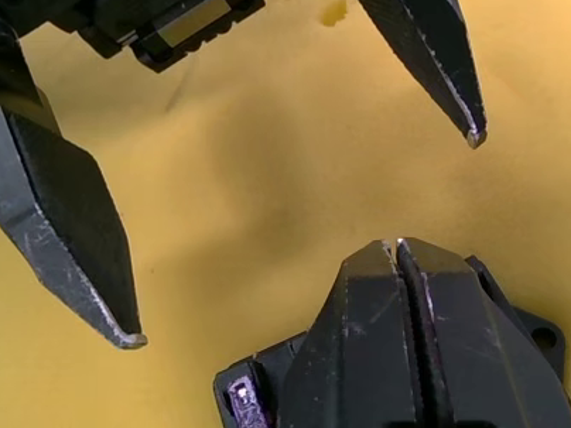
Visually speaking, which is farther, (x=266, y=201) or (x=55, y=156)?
(x=266, y=201)

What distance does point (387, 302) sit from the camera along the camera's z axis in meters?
0.071

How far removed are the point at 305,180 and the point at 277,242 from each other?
0.022 meters

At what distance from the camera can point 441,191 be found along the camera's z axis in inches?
5.86

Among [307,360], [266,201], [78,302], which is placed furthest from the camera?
[266,201]

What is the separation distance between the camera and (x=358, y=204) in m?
0.158

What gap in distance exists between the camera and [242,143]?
187 millimetres

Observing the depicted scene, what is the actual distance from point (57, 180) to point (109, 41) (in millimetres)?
43

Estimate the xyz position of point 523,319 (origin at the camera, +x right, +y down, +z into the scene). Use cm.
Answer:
(5.1, 2.3, 11.4)

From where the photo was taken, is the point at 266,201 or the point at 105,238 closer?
the point at 105,238

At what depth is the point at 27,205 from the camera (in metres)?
0.109

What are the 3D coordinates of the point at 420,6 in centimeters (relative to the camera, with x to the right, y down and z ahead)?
(2.7, -4.1, 10.8)

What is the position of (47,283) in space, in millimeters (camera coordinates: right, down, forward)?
(-44, 13, 108)

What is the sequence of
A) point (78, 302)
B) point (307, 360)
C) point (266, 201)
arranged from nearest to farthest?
point (307, 360) → point (78, 302) → point (266, 201)

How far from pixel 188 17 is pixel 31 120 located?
4.6cm

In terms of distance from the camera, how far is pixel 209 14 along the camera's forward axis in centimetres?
14.6

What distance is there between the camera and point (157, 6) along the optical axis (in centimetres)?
13.8

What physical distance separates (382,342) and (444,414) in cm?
1.1

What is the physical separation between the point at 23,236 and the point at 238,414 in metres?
0.056

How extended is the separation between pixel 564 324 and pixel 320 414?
8.4 cm

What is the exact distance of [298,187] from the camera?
16.9 cm

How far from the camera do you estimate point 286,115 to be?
186 mm
